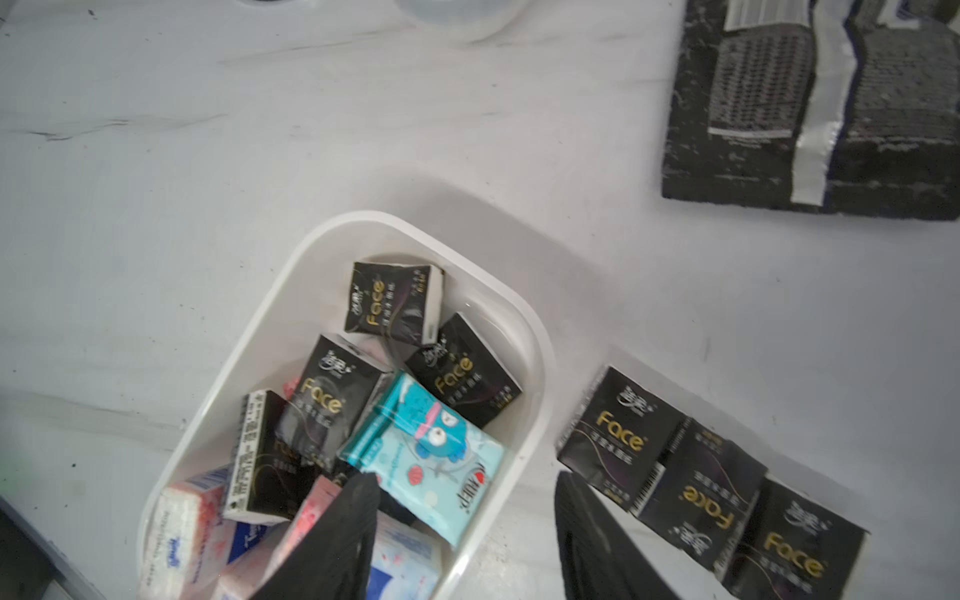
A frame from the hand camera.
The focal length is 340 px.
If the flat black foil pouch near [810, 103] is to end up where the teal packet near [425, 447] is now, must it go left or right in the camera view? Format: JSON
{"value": "left"}
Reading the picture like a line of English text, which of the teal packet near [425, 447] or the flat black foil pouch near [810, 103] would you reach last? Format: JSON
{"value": "the flat black foil pouch"}
